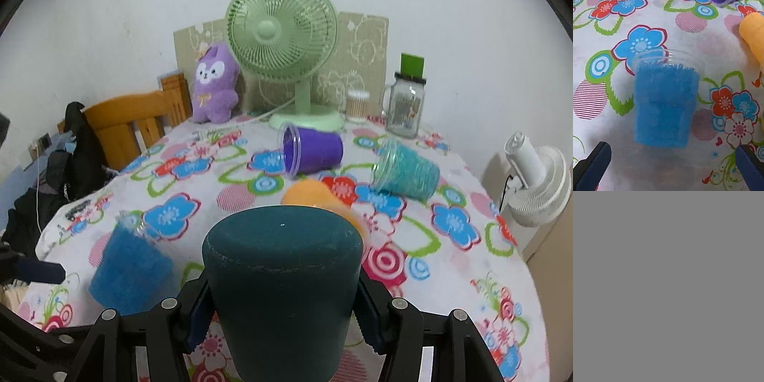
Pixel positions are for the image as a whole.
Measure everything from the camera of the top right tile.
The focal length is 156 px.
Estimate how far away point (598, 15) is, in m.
0.257
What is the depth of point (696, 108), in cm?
18.8
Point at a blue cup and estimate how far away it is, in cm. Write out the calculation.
Position in the image: (665, 100)
Edge pixels: (633, 96), (696, 98)
Size in pixels = √((696 − 633)² + (98 − 96)²) = 63 px
Actual size ≈ 5.7 cm
Depth = focal length × actual size ÷ size in pixels = 156 × 5.7 ÷ 63 = 14.1 cm
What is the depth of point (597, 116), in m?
0.185
